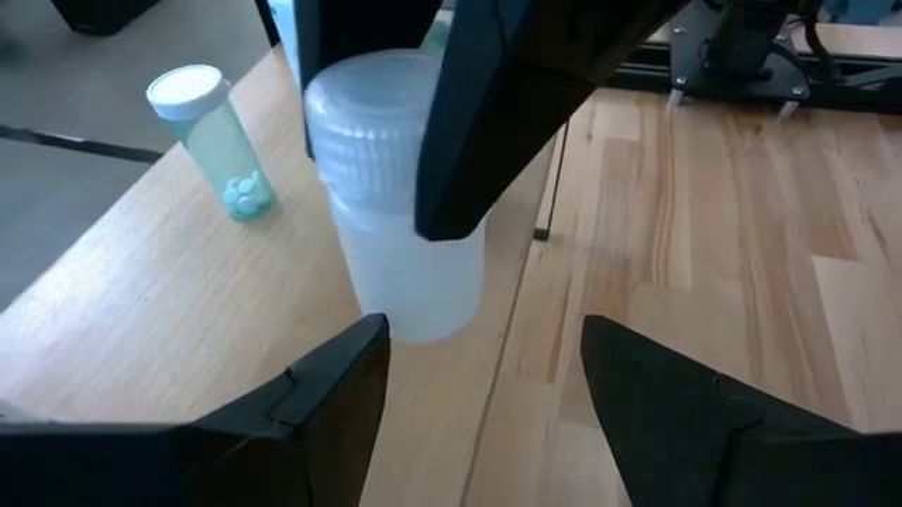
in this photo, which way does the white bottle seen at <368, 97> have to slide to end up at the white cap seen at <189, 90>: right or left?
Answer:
left
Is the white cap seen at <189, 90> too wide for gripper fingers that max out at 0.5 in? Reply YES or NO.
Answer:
YES
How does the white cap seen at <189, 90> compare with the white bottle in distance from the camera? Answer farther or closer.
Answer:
farther
